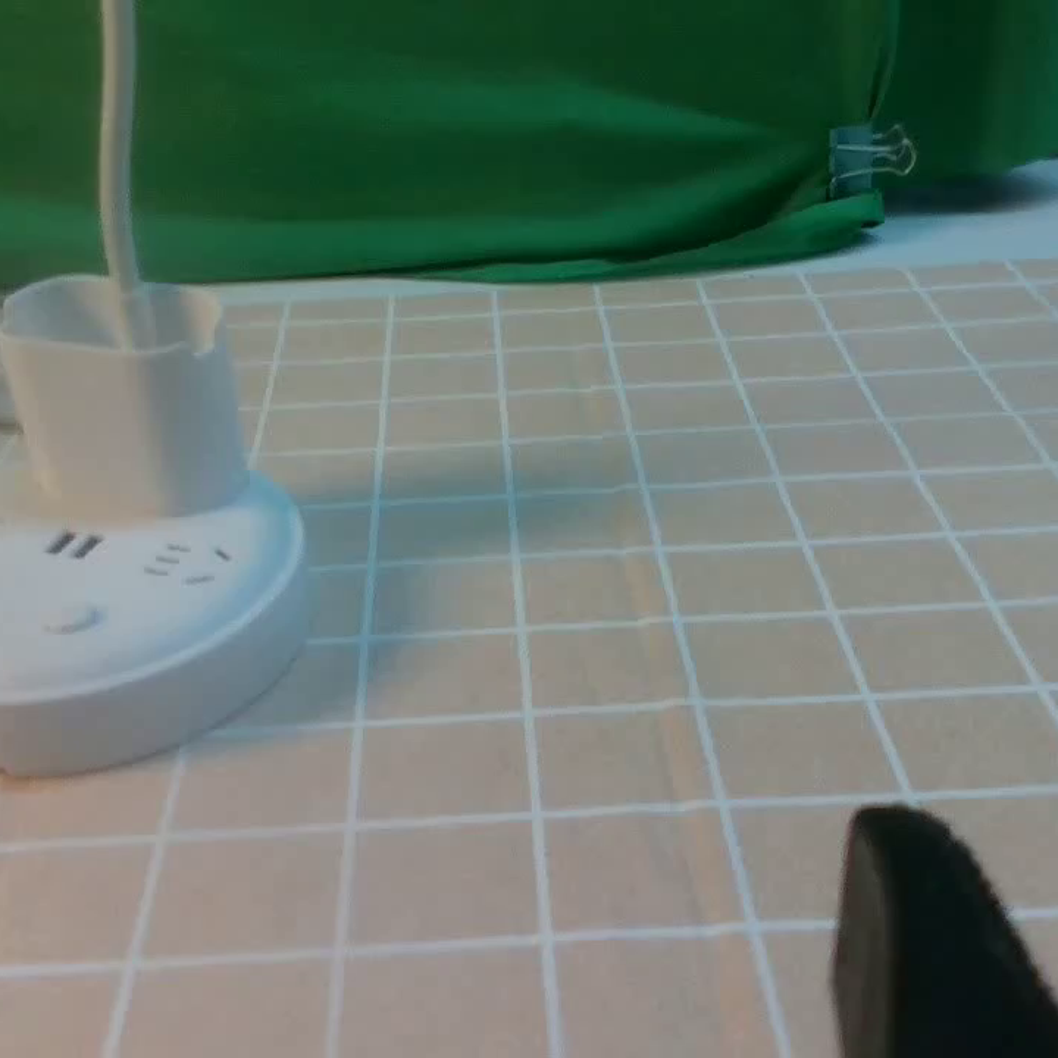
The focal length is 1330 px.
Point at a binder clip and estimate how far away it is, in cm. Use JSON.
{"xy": [873, 150], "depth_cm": 61.9}
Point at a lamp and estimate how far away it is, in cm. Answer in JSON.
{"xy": [68, 631], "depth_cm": 35.8}
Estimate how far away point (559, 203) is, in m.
0.631
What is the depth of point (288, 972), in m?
0.302
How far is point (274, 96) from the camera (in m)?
0.597
